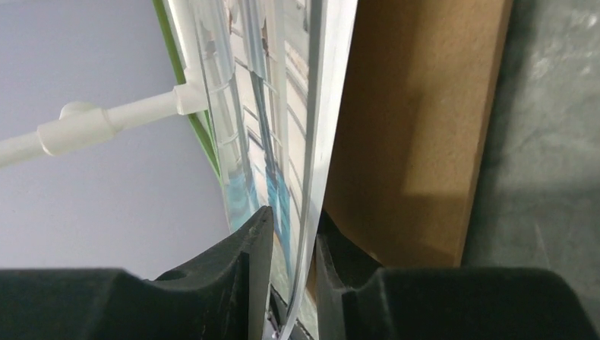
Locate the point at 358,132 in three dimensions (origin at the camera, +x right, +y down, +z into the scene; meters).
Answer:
(0.021, -0.014, 0.120)

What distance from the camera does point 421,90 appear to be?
0.281 feet

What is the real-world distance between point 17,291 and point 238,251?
2.34 inches

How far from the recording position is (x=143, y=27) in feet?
2.78

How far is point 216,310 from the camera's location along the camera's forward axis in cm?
5.7

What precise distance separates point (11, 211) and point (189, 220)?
0.38m

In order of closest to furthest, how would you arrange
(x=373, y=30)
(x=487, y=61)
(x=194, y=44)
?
(x=487, y=61), (x=373, y=30), (x=194, y=44)

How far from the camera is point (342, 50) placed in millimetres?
89

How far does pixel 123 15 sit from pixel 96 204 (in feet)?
1.57

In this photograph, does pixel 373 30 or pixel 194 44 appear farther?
pixel 194 44

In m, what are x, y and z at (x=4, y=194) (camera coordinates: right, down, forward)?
(-0.665, 0.055, 0.741)

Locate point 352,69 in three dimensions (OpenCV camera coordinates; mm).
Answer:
(18, -34, 111)

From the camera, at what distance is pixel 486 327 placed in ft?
0.10

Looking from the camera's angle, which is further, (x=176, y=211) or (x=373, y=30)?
(x=176, y=211)

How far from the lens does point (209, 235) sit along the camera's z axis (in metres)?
0.87

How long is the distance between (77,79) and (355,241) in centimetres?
89.4

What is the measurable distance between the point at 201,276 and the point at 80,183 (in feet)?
2.87

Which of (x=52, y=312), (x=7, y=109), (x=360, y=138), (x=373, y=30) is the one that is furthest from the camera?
(x=7, y=109)

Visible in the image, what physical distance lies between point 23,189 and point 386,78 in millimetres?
931

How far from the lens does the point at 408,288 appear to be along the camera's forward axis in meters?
0.03

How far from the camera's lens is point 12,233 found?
29.21 inches

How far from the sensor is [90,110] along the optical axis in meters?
0.35
